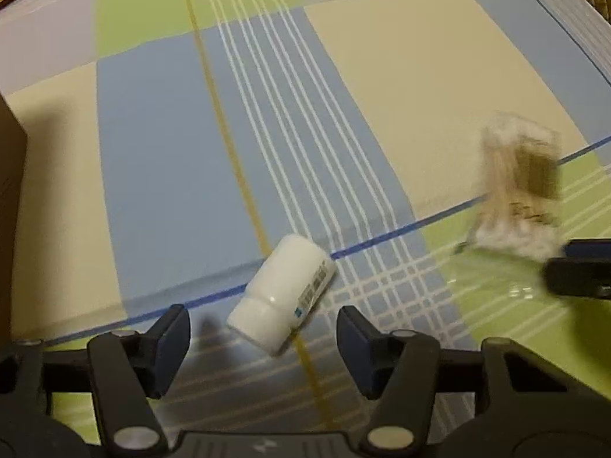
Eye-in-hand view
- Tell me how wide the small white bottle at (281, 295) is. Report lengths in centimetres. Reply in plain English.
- The physical width of the small white bottle at (281, 295) comes out to 3 cm.
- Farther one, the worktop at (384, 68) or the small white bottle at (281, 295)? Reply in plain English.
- Seen from the camera, of the worktop at (384, 68) and the small white bottle at (281, 295) the further one is the worktop.
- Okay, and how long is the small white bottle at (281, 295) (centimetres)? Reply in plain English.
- From one end to the other, the small white bottle at (281, 295) is roughly 5 cm.
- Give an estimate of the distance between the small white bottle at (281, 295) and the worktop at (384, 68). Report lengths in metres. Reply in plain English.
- The direct distance between the small white bottle at (281, 295) and the worktop at (384, 68) works out to 0.16 m.
